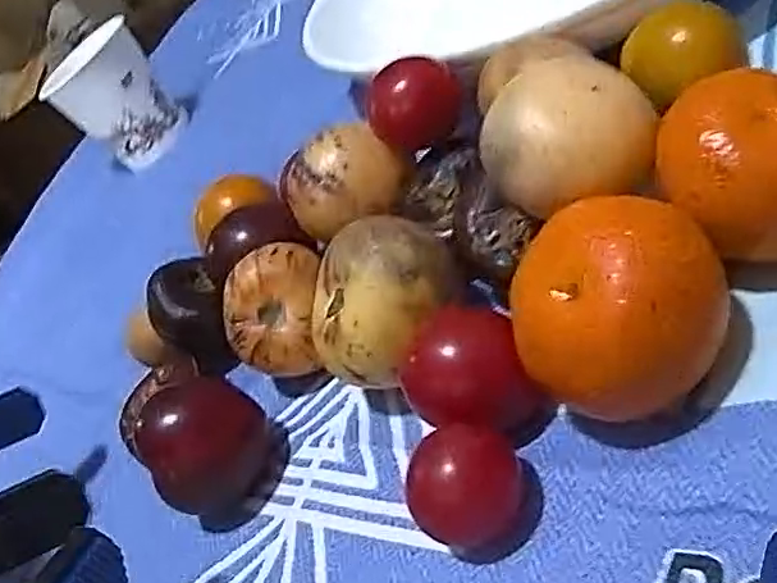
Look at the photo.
Prompt: Regardless of apparent size in the photo, which is smaller, the orange seen at (622, 300) or the small red tomato seen at (416, 98)?
Options: the orange | the small red tomato
Response: the small red tomato

Prompt: Would the orange seen at (622, 300) need to be nudged right or left to be horizontally centred in the image?
Options: left | right
Response: left

Prompt: If you use the small red tomato seen at (416, 98) as a reference, is the orange seen at (622, 300) on the left or the right in the photo?
Options: right | left
Response: right

Prompt: If the robot picked up the small red tomato seen at (416, 98) and set it down at the orange seen at (622, 300), would the object move farther from the camera or closer to the camera?
Options: closer | farther
Response: closer

